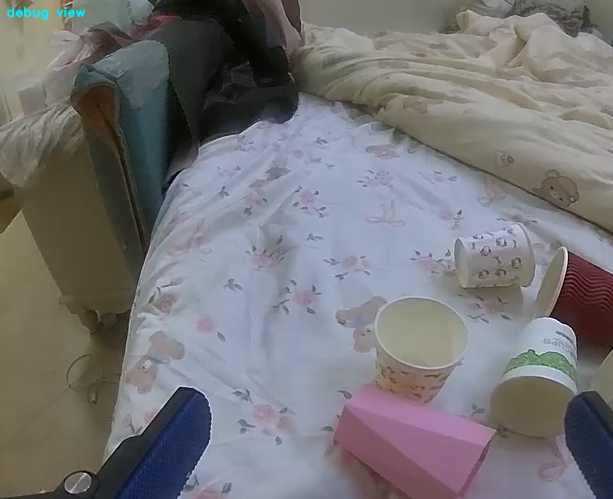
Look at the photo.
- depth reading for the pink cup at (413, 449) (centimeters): 22.3
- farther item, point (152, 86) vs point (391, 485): point (152, 86)
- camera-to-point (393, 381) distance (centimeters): 27.8
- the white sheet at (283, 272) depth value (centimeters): 43.2
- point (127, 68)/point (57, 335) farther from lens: point (57, 335)
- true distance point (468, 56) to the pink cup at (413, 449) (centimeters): 113.7
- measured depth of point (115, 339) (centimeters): 98.2
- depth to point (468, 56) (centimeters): 104.6
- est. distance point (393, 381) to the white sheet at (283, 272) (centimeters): 18.8
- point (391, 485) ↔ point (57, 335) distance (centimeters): 108.0
